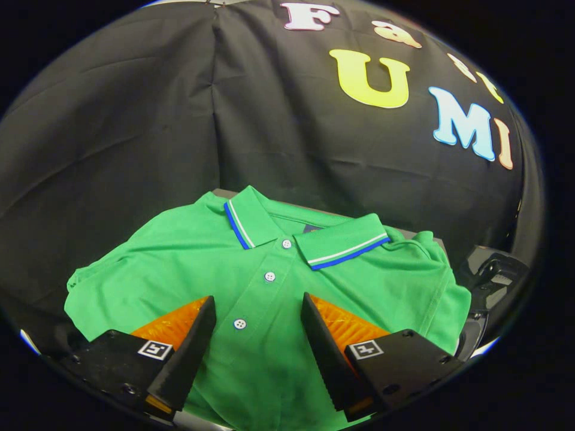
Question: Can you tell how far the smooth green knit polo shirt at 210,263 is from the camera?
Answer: Approximately 0.168 metres.

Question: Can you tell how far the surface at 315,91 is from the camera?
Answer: Approximately 0.603 metres.

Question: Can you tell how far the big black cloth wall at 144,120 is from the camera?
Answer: Approximately 0.398 metres.

